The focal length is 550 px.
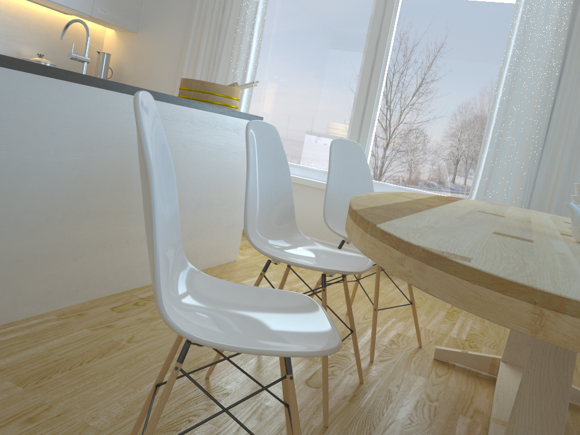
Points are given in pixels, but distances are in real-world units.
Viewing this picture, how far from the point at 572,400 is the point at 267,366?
4.19 ft

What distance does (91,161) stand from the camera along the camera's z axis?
222 cm

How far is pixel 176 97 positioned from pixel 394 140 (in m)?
2.17

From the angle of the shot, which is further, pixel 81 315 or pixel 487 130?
pixel 487 130

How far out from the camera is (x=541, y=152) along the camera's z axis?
12.3 ft

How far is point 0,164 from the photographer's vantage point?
1.83 meters

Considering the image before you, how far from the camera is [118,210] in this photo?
96.1 inches

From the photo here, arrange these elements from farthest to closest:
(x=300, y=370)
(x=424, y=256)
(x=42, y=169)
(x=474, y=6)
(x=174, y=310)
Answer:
1. (x=474, y=6)
2. (x=300, y=370)
3. (x=42, y=169)
4. (x=174, y=310)
5. (x=424, y=256)

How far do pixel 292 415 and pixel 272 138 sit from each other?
118 centimetres

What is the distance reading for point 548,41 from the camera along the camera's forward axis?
3.67m

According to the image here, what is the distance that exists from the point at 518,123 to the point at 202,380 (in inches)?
114

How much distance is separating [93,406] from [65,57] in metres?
4.12

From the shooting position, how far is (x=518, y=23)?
3740 mm

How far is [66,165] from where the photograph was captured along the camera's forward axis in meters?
2.10

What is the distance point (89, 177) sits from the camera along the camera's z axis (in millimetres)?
2225

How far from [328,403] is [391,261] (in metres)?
0.93

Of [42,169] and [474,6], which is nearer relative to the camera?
[42,169]

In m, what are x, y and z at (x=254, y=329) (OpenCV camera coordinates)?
(-0.07, 0.24, 1.19)

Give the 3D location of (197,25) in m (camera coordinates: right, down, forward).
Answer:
(-0.82, -1.71, 4.77)

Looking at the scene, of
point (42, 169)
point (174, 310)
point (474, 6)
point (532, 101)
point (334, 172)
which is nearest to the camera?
point (174, 310)

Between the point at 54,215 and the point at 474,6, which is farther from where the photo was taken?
the point at 474,6

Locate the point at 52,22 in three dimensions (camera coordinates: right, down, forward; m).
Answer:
(-2.07, -1.70, 4.67)

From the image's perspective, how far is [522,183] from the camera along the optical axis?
12.3 feet
